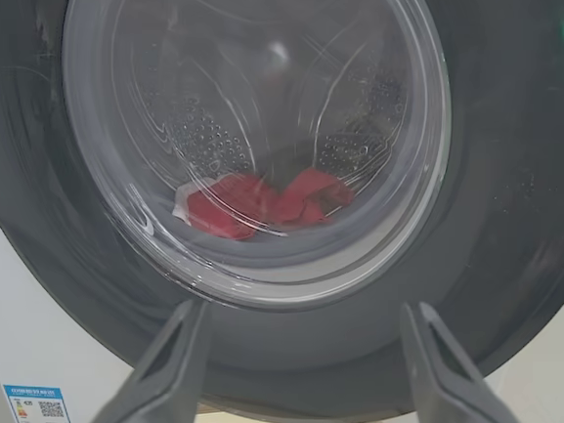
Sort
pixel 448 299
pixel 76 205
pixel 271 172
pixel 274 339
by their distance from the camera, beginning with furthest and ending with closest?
pixel 271 172
pixel 76 205
pixel 274 339
pixel 448 299

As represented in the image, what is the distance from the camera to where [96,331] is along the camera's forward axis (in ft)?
1.403

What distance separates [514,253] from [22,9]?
0.384 meters

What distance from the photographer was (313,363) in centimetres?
35.0

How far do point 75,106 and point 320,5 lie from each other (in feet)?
0.732

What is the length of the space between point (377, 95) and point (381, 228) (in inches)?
4.68

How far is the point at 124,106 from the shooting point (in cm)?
45.6

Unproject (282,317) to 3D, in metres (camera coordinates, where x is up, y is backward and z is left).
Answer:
(-0.085, -0.376, -0.001)

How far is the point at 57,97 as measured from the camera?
412 millimetres

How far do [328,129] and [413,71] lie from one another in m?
0.101

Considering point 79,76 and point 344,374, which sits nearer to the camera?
point 344,374

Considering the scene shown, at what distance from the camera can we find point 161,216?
472mm

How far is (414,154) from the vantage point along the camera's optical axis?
16.38 inches

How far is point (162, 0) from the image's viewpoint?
0.427 meters

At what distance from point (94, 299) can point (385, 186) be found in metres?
0.285

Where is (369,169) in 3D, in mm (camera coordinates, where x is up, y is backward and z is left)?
(40, -464, -86)

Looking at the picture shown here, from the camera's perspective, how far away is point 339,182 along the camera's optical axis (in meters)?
0.492

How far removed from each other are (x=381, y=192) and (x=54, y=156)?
28.6 cm

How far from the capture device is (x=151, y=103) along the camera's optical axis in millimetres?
467

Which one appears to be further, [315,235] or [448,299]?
[315,235]

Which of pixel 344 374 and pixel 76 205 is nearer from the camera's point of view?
pixel 344 374

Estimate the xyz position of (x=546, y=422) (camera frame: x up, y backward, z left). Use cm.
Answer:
(-32.7, -68.0, -41.3)

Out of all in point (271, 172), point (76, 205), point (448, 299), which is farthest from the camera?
point (271, 172)
